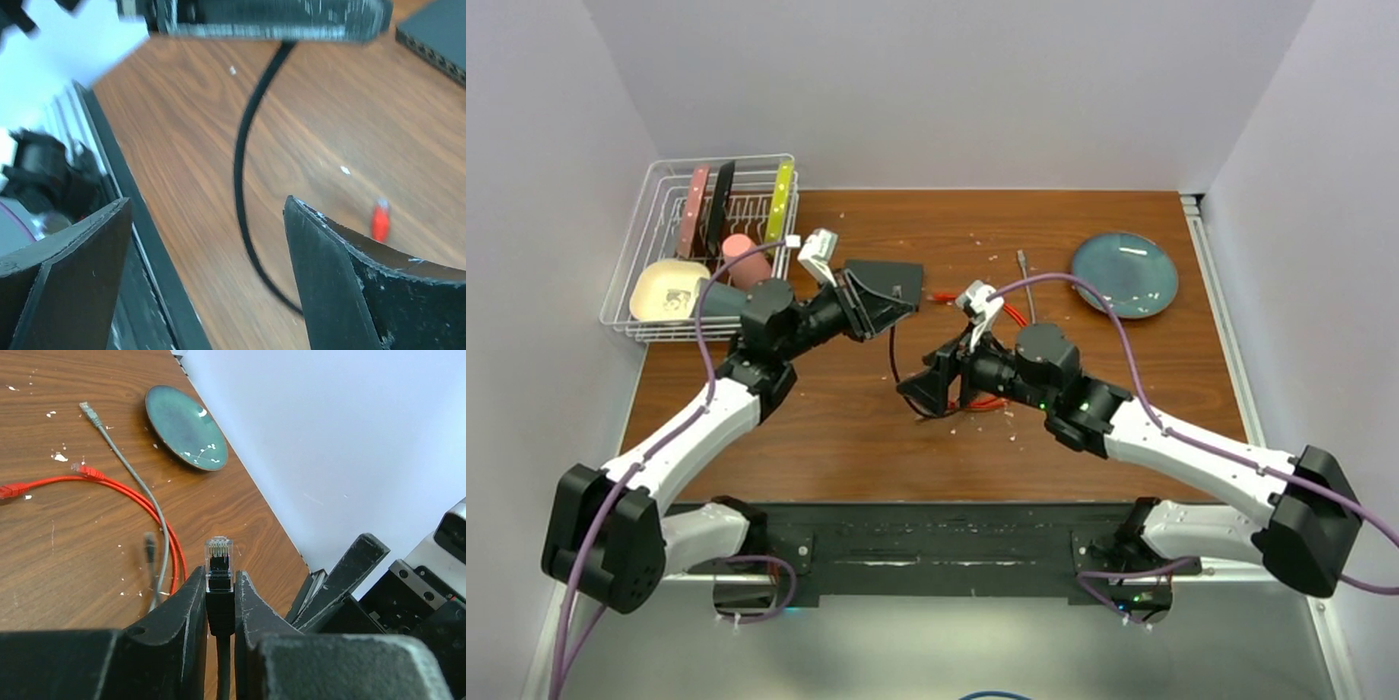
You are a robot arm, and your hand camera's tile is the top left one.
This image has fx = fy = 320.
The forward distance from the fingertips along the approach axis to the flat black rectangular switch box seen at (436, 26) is 0.264m.
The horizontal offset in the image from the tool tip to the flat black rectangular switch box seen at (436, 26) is 0.252m right.
